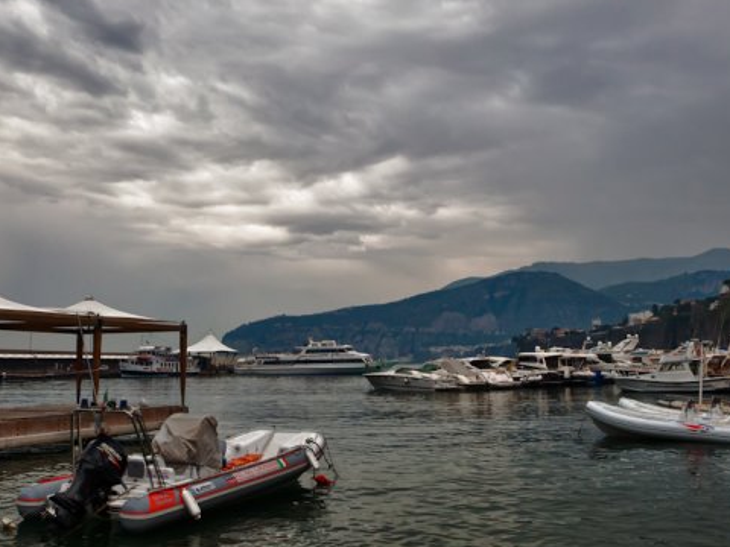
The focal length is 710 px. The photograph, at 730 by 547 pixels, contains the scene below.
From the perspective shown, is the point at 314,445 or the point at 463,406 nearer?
the point at 314,445

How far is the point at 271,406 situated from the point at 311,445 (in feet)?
129

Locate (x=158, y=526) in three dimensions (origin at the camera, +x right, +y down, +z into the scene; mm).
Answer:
(-5277, 6430, 18475)

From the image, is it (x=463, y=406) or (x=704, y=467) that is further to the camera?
(x=463, y=406)

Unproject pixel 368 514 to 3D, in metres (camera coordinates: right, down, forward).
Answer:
(0.08, 7.10, 21.67)

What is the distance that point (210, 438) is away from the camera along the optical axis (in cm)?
2155

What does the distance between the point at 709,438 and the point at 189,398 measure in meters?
53.9

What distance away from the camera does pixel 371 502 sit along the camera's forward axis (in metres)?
23.3

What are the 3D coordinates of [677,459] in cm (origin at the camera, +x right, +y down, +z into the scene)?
(1337, 794, 3181)

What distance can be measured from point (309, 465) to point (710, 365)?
200ft

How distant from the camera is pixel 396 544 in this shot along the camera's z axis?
1834 cm

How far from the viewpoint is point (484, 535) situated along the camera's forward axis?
19127 mm

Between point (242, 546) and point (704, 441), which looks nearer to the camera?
point (242, 546)

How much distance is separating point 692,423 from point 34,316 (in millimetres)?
31552

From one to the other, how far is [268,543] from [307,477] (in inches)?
329

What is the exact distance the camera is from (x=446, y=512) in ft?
71.2

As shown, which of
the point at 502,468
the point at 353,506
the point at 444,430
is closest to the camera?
the point at 353,506

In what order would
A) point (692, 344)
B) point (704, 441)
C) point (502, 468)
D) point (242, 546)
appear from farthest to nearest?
point (692, 344)
point (704, 441)
point (502, 468)
point (242, 546)

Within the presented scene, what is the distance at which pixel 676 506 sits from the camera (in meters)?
22.7

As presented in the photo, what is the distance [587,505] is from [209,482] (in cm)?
1152

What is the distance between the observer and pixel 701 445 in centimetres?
3530

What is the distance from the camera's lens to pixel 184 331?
39.3 metres

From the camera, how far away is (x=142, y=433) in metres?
19.3
